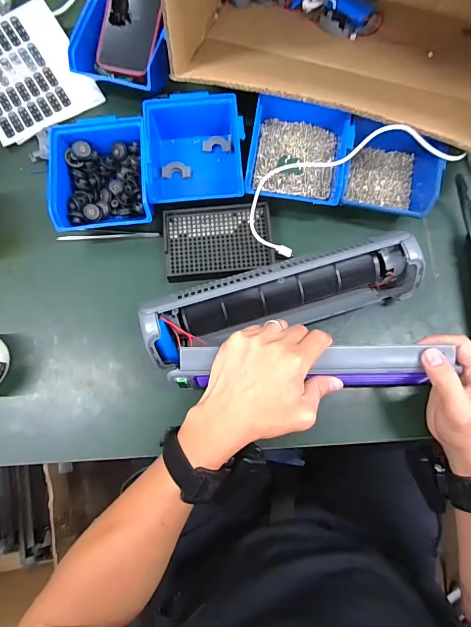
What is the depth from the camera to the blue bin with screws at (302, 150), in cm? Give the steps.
Edge pixels: (252, 132), (353, 148)
Real span across the view ≈ 12.9 cm
Span in the image = √((353 - 252)² + (148 - 132)²) = 102 px
Focal length ≈ 370 px
Distance = focal length · real span / span in the image = 370 · 12.9 / 102 = 46.8 cm
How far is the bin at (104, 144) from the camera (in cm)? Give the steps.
Edge pixels: (99, 117), (99, 229)
Real span across the view ≈ 14.2 cm
Span in the image = 229 - 117 = 112 px
Distance = focal length · real span / span in the image = 370 · 14.2 / 112 = 46.9 cm
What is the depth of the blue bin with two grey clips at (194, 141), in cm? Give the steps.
Edge pixels: (193, 93), (193, 201)
Real span across the view ≈ 13.9 cm
Span in the image = 201 - 93 = 108 px
Distance = focal length · real span / span in the image = 370 · 13.9 / 108 = 47.6 cm
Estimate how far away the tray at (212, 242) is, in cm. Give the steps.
Edge pixels: (163, 244), (270, 235)
Real span across the view ≈ 13.6 cm
Span in the image = √((270 - 163)² + (244 - 235)²) = 107 px
Distance = focal length · real span / span in the image = 370 · 13.6 / 107 = 47.0 cm
